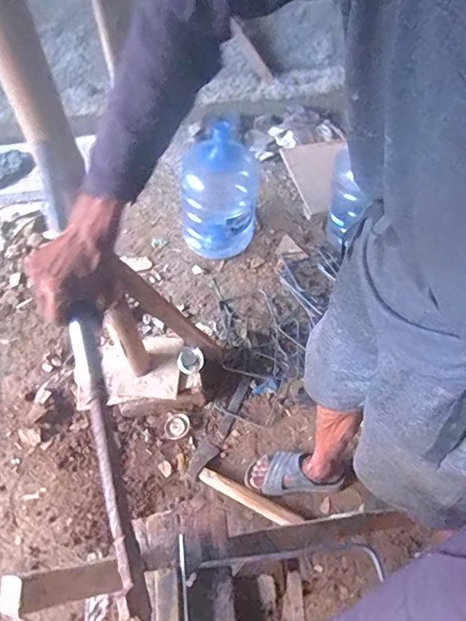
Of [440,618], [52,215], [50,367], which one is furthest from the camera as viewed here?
[52,215]

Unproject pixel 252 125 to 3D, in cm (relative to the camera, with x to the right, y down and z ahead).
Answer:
(9.2, -89.4, 220.5)

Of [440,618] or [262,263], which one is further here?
[262,263]

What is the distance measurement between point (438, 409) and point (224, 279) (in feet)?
4.20

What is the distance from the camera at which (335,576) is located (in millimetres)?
1176

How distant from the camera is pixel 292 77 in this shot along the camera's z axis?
2258 millimetres

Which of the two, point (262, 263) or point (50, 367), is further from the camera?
point (262, 263)

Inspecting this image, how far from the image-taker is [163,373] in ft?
4.36

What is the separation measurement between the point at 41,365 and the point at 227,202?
0.83m

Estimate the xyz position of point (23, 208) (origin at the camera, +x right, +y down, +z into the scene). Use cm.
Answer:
(-88.3, -43.2, 191.7)

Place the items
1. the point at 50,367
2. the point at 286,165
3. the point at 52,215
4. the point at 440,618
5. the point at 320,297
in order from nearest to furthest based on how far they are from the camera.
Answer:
1. the point at 440,618
2. the point at 50,367
3. the point at 320,297
4. the point at 52,215
5. the point at 286,165

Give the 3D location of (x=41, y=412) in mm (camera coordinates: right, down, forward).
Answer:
(-579, 310, 1377)

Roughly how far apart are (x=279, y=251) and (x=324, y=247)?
0.624 ft

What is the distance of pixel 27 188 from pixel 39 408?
101.7 centimetres

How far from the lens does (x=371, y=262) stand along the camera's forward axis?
52.7cm

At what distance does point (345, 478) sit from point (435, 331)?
0.98 meters

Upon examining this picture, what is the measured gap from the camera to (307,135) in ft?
7.31

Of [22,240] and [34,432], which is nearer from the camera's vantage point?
[34,432]

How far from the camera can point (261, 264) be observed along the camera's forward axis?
1.83 m

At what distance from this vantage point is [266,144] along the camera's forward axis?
86.41 inches

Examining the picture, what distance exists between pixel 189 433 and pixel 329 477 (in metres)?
0.43

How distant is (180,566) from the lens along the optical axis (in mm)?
489

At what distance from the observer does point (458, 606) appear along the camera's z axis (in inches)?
11.25
